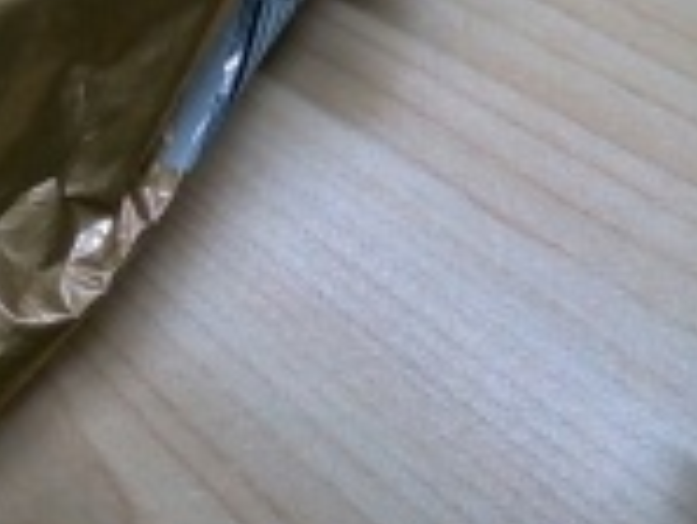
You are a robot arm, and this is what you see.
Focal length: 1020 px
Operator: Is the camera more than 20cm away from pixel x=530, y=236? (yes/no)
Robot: no
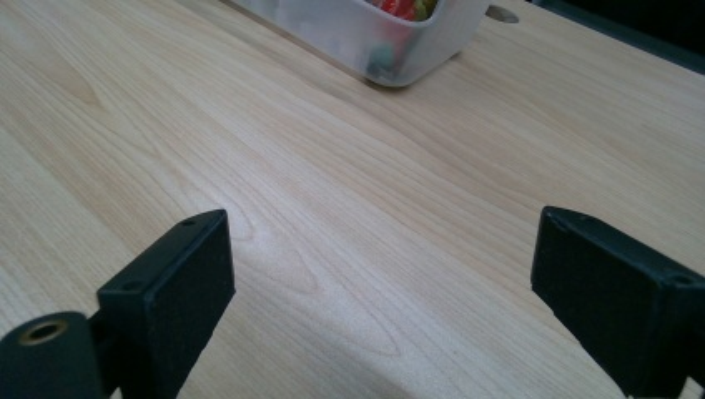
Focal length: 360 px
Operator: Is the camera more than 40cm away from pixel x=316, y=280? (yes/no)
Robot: no
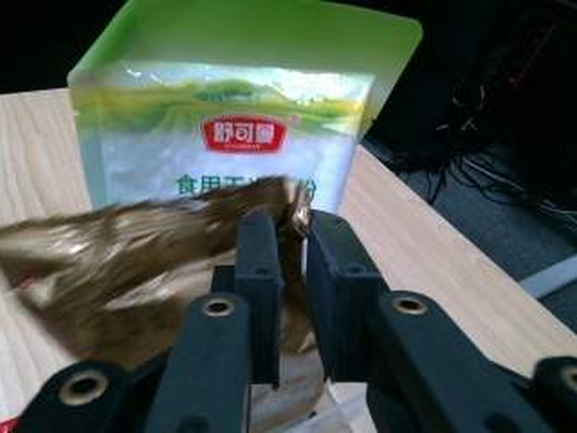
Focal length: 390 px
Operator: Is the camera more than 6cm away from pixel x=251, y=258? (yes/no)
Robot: yes
